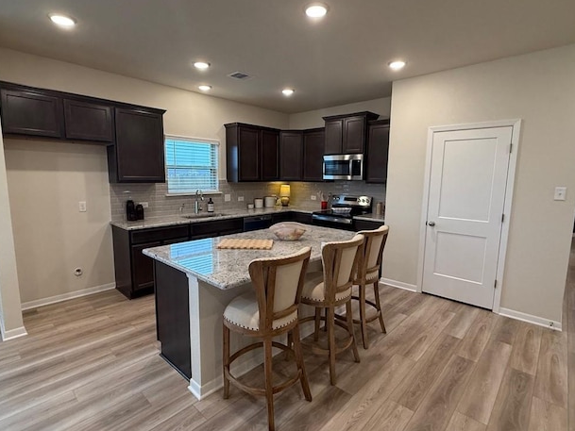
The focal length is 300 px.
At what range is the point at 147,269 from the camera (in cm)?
367

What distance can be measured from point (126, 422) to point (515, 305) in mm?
3751

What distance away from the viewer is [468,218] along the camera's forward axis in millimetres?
3497

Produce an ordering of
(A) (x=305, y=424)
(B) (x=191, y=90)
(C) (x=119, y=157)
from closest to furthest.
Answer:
(A) (x=305, y=424)
(C) (x=119, y=157)
(B) (x=191, y=90)

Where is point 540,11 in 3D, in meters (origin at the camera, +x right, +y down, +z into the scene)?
(1.86, -1.50, 2.25)

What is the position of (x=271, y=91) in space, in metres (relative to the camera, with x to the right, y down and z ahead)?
(-0.24, -1.84, 4.43)

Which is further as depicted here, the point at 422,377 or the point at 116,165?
the point at 116,165

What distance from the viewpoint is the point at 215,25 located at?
249 centimetres

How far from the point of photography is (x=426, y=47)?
2883mm

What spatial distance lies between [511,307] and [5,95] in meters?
5.55

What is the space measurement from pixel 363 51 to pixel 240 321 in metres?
2.74

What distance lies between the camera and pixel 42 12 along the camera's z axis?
2.29m

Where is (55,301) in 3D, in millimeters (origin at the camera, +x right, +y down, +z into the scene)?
(-2723, 1006, 3498)

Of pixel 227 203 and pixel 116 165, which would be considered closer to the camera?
pixel 116 165

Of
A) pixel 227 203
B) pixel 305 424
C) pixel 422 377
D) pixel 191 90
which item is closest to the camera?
pixel 305 424

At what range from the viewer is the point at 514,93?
311cm

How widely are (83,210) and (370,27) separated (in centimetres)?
368

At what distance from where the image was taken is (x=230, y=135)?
4.96 metres

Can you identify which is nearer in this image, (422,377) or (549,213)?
(422,377)

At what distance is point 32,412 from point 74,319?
54.1 inches

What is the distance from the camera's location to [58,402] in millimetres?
1982

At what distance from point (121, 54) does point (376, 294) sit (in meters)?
3.52

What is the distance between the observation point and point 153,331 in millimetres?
2883
